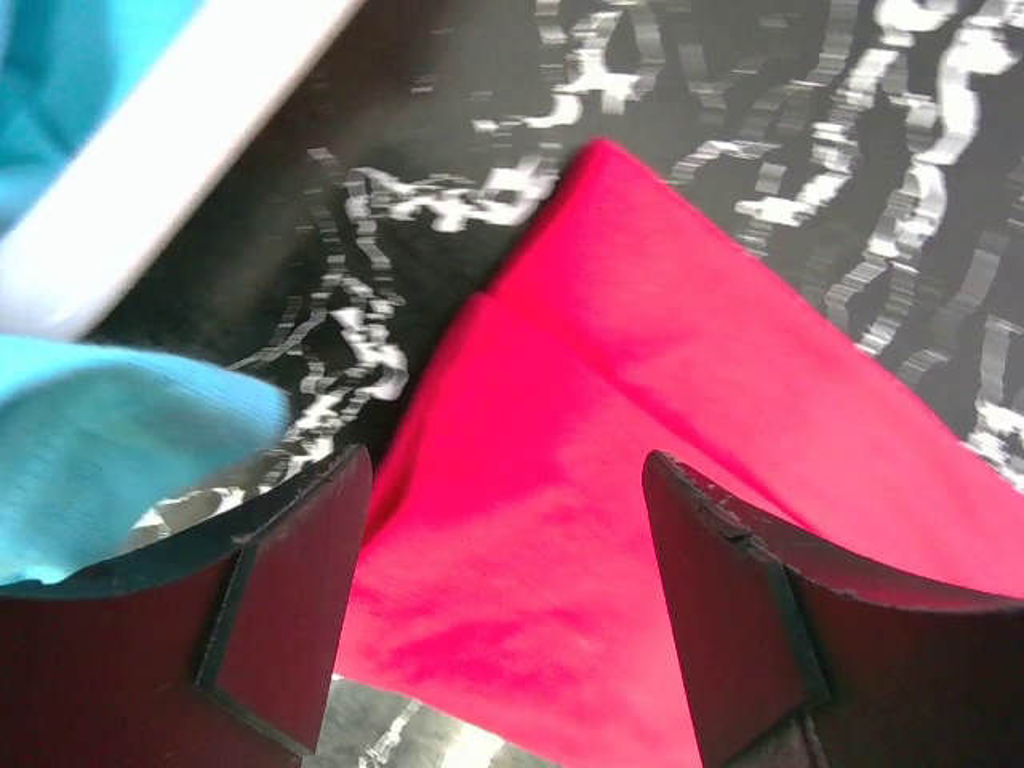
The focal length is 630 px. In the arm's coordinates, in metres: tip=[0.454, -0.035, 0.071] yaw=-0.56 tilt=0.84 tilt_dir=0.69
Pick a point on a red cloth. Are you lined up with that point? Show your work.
Red cloth: pixel (631, 336)
Where the gripper would land if lowered vertically: (455, 439)
Gap right in the picture ≈ 0.062 m
Gap up in the picture ≈ 0.032 m
Picture right, in the arm's axes = (cos(yaw), sin(yaw)) = (cos(-0.56), sin(-0.56)) = (0.847, -0.531)
Picture up, in the arm's axes = (-sin(yaw), cos(yaw)) = (0.531, 0.847)
Move = gap right * picture right + gap up * picture up = 0.062 * (0.847, -0.531) + 0.032 * (0.531, 0.847) = (0.070, -0.006) m
Goal = tip + move = (0.454, -0.035) + (0.070, -0.006) = (0.524, -0.041) m
Length of the move = sqrt(0.070^2 + (-0.006)^2) = 0.070 m
Lined up (within 0.02 m)? 0.070 >= 0.02, so no
